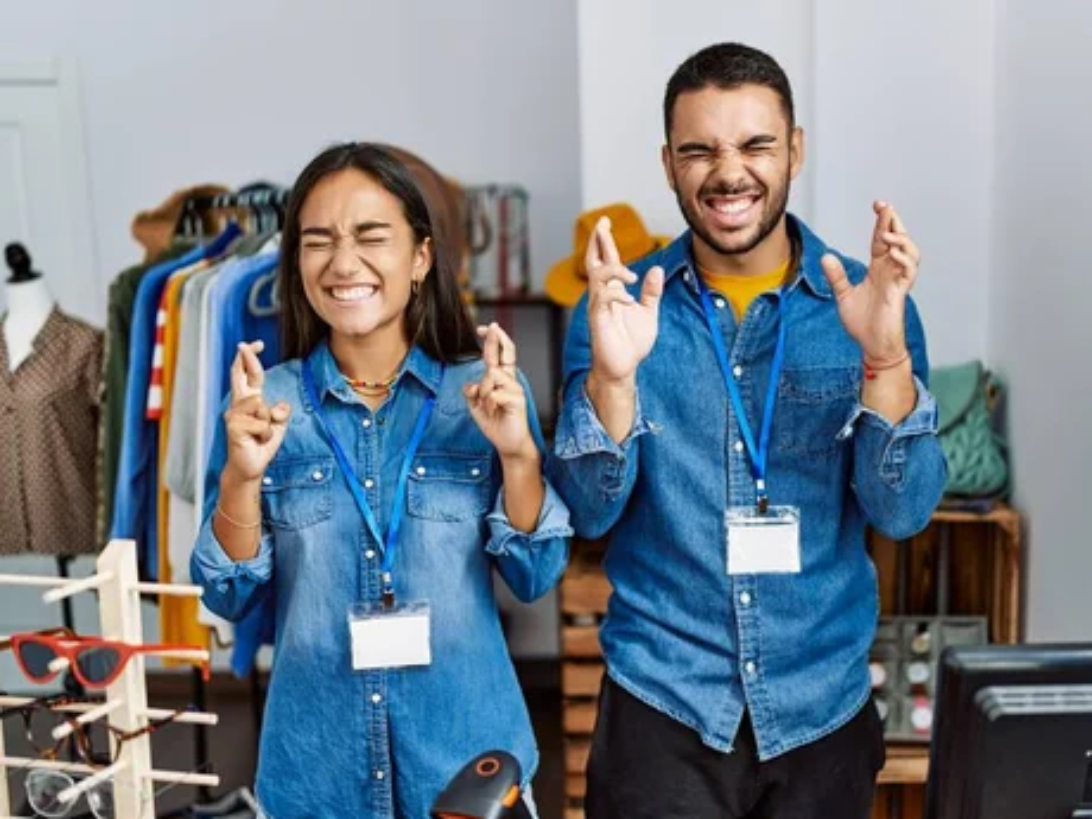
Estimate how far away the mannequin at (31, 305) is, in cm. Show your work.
Opposite edges: (17, 241), (14, 371)
Actual span ≈ 33.2 cm
Apparent span = √((17 − 14)² + (371 − 241)²) = 130 px
Focal length ≈ 1330 px
Distance = focal length × actual span ÷ apparent span = 1330 × 33.2 ÷ 130 = 339.7 cm
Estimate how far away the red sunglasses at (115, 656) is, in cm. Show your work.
Opposite edges: (7, 642), (206, 662)
Actual span ≈ 21.5 cm
Apparent span = √((206 − 7)² + (662 − 642)²) = 200 px
Distance = focal length × actual span ÷ apparent span = 1330 × 21.5 ÷ 200 = 143.0 cm
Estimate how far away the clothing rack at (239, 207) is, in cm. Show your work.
Opposite edges: (181, 209), (285, 208)
Actual span ≈ 27.9 cm
Apparent span = √((285 − 181)² + (209 − 208)²) = 104 px
Distance = focal length × actual span ÷ apparent span = 1330 × 27.9 ÷ 104 = 356.8 cm
